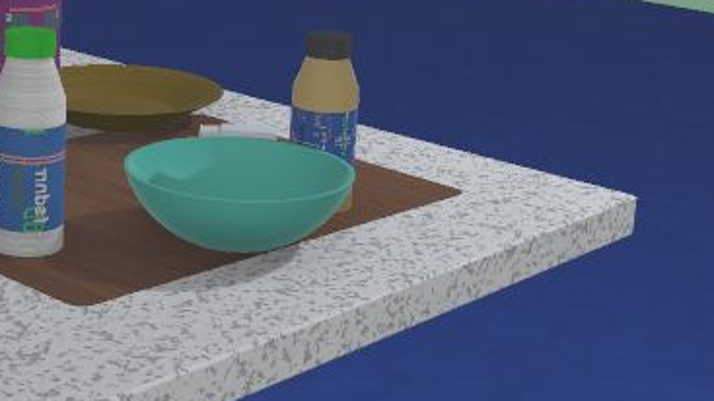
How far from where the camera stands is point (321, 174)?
105.6 cm

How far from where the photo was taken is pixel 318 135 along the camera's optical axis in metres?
1.07

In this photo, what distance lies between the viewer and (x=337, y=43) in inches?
41.71

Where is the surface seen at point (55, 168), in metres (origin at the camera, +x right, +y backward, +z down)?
(-0.176, -0.957, -0.019)

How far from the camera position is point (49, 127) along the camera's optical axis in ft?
3.10

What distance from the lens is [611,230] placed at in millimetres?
1160

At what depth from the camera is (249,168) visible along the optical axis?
1.08m

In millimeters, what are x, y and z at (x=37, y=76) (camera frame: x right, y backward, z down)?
(-183, -938, -71)

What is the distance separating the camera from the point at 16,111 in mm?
936

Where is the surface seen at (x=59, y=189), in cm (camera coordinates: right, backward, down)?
(-17.5, -96.4, -0.6)

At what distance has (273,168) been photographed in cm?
107.6

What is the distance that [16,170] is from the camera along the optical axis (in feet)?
3.10
